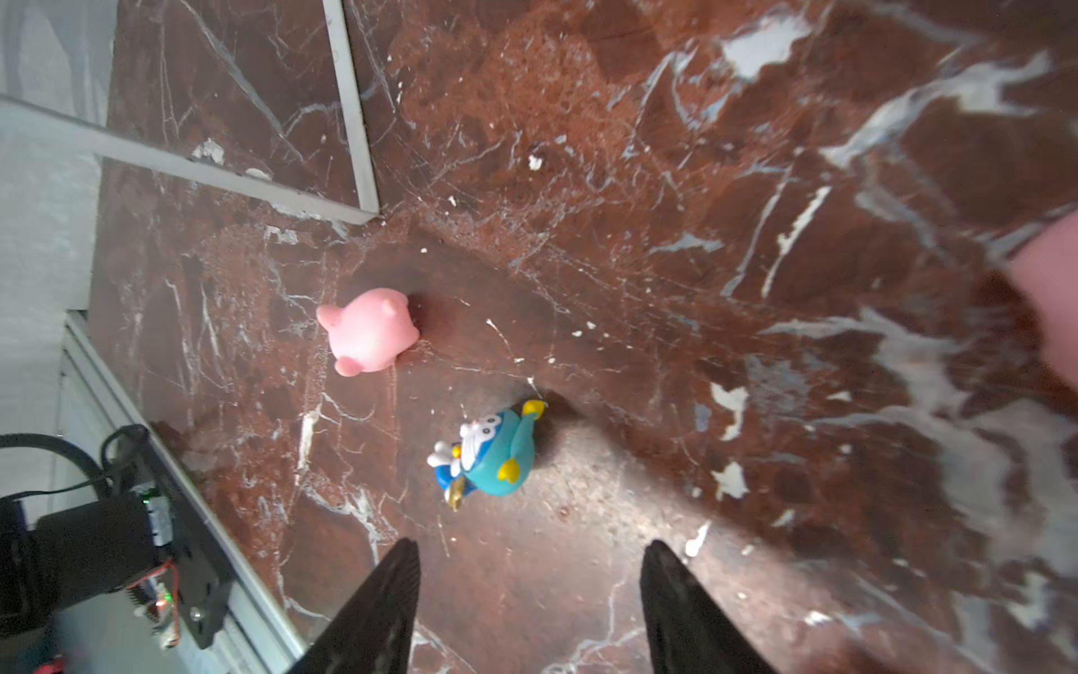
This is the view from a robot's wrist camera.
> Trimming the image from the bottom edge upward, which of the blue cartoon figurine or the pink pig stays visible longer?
The pink pig.
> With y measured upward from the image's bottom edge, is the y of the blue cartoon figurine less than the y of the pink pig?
Yes.
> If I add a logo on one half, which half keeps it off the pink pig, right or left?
Right.
